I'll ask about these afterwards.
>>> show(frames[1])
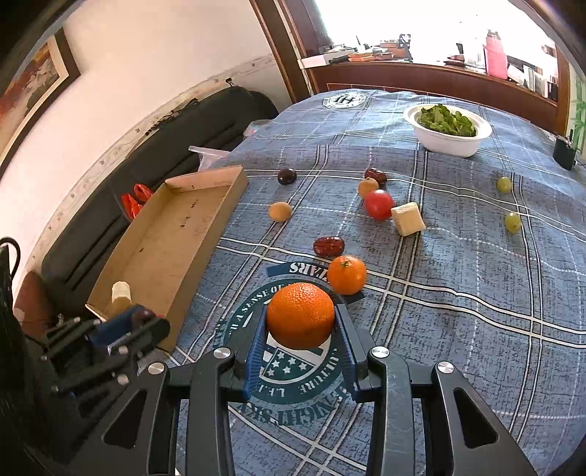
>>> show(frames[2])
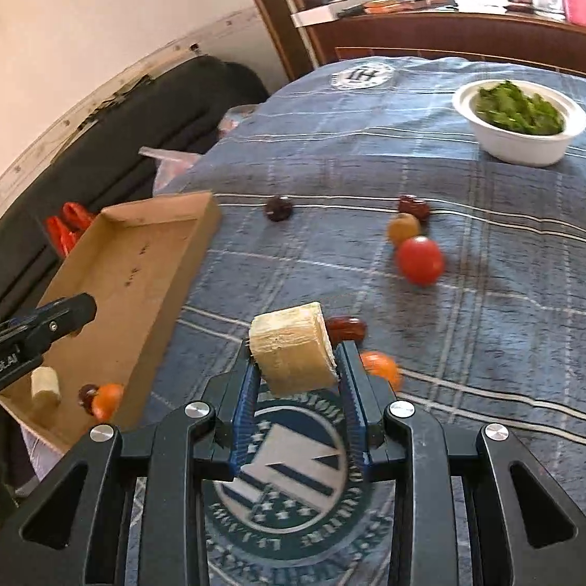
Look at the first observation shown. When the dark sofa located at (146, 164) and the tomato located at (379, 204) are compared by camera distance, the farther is the dark sofa.
